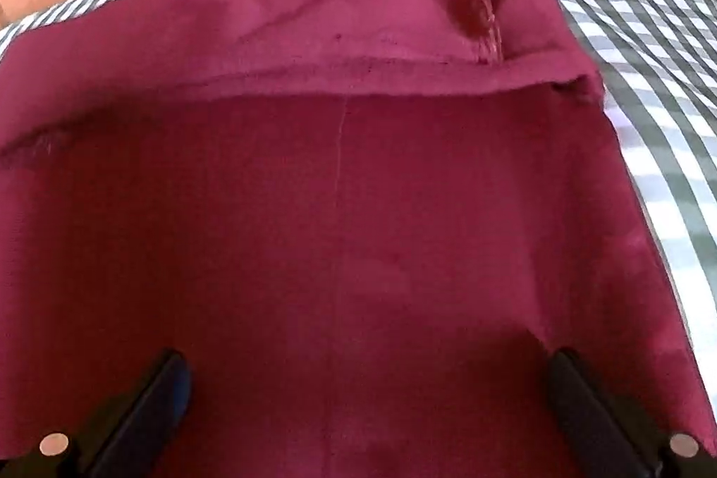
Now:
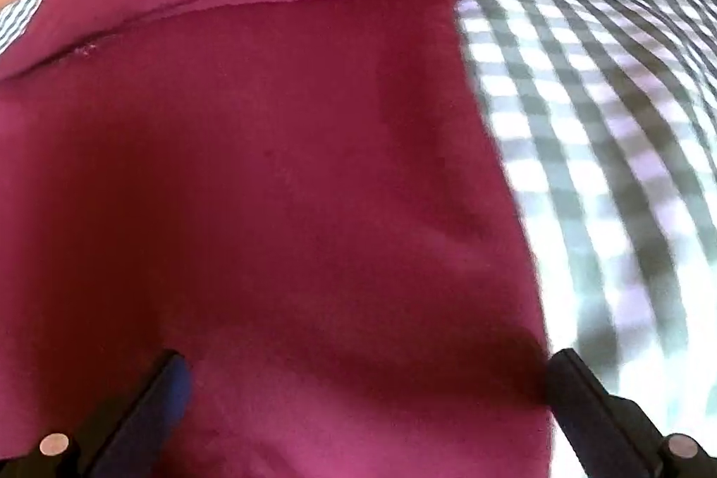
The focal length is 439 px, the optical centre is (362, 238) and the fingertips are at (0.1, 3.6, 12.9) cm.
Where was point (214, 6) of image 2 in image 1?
[239, 95]
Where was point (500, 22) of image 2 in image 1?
[663, 152]
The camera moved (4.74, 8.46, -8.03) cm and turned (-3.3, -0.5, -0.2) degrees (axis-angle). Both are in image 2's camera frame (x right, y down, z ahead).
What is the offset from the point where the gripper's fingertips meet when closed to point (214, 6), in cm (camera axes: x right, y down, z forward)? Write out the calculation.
Same point in image 1: (239, 95)
Lens distortion: too large to triangulate
Depth ~ 25.4 cm
Right of the camera ~ -10.0 cm
Down from the camera ~ -15.7 cm
Offset = (right, down, depth) - fingertips = (-10.0, -15.7, 25.4) - (0.1, 3.6, 12.9) = (-10.1, -19.3, 12.5) cm
Between the fingers? no
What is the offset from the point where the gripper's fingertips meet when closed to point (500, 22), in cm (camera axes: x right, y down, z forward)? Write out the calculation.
Same point in image 1: (663, 152)
Lens distortion: too large to triangulate
Depth ~ 23.1 cm
Right of the camera ~ 8.3 cm
Down from the camera ~ -13.0 cm
Offset = (right, down, depth) - fingertips = (8.3, -13.0, 23.1) - (0.1, 3.6, 12.9) = (8.2, -16.6, 10.2) cm
Between the fingers? no
